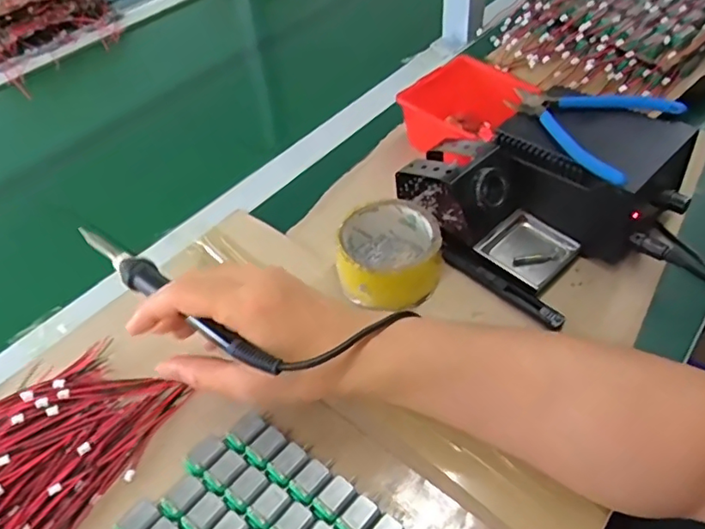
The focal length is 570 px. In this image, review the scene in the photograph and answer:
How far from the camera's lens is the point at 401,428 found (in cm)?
39.8

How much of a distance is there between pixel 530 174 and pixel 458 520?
29.0 centimetres

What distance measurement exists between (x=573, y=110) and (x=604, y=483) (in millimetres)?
329

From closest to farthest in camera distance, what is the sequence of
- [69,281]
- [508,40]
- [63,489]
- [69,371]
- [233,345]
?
[233,345], [63,489], [69,371], [69,281], [508,40]

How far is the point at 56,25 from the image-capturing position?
0.856 m

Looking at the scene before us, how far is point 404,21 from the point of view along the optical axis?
848 mm

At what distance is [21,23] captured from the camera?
2.749 feet

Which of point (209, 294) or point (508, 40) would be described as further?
point (508, 40)

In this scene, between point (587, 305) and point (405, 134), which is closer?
point (587, 305)

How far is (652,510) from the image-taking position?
0.335m

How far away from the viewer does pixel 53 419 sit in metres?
0.418

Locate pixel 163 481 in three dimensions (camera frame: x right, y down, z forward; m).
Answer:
(-0.122, 0.141, 0.382)

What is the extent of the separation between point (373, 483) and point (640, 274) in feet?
0.928

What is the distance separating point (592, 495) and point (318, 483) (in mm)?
173

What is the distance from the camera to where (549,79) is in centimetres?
66.4

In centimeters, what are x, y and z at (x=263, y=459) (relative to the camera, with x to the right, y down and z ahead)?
(-5.9, 12.9, 38.3)

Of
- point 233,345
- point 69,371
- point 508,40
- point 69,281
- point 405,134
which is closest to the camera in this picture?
point 233,345

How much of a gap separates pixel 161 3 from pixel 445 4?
0.452 m

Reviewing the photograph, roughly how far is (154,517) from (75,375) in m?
0.141

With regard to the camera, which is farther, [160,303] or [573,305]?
[573,305]

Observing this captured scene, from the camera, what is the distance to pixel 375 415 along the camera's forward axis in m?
0.406

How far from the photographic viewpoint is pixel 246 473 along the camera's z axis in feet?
1.239

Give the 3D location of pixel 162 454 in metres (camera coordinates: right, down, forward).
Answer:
(-0.129, 0.130, 0.403)
